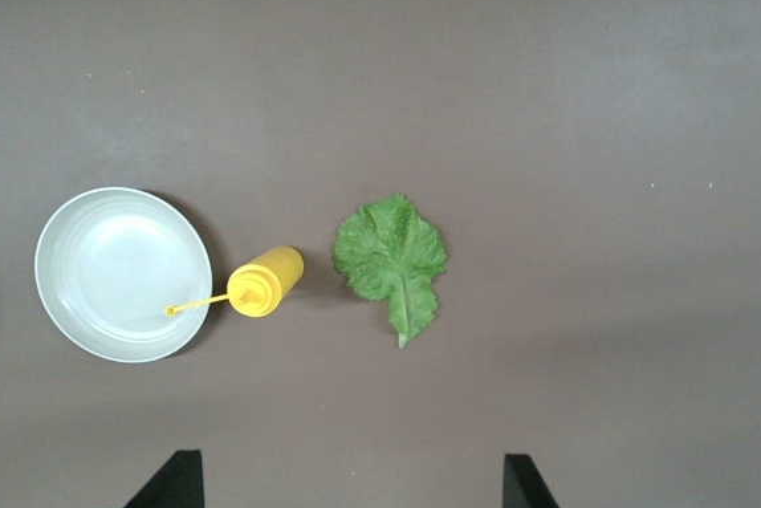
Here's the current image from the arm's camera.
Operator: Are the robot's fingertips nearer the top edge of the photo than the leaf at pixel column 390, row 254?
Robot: no
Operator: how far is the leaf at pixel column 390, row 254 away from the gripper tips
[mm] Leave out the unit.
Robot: 413
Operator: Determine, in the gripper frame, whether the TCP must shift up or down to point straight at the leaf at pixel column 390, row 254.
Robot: up
